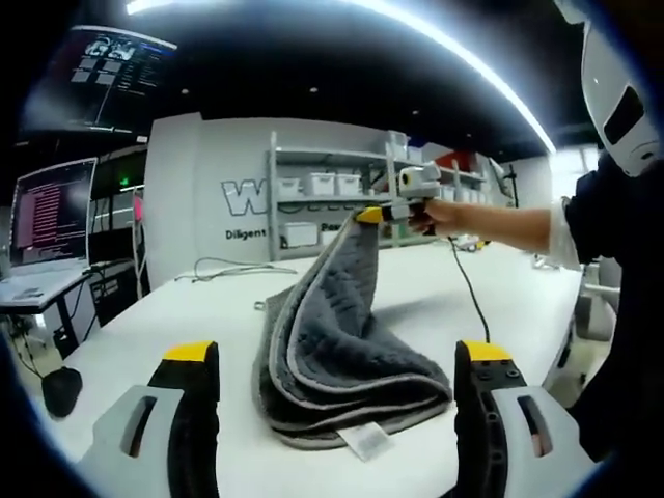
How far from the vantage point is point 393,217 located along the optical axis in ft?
1.291

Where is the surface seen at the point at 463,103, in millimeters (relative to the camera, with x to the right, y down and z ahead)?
(2068, -2372, 2557)

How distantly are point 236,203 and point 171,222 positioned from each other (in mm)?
969

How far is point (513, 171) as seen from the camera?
5.313 ft

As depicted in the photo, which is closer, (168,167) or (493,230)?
(493,230)

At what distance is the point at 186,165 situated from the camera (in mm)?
2366

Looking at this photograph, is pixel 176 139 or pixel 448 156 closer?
pixel 176 139

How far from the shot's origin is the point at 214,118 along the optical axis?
2561mm

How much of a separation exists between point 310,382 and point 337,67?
3.050 m

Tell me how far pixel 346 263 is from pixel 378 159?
2.750 meters

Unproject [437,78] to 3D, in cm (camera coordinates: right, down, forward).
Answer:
(138.0, -233.1, 209.5)

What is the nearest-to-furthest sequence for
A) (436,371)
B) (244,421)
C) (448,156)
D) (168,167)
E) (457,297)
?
1. (244,421)
2. (436,371)
3. (457,297)
4. (168,167)
5. (448,156)

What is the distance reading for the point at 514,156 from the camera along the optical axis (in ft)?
12.770

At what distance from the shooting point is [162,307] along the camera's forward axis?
1.393 ft

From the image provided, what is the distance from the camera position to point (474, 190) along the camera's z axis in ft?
12.138

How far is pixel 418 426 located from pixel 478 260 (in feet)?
2.855

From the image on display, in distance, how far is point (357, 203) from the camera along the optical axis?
3.203 meters

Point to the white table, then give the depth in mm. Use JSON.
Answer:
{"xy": [498, 280], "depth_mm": 496}
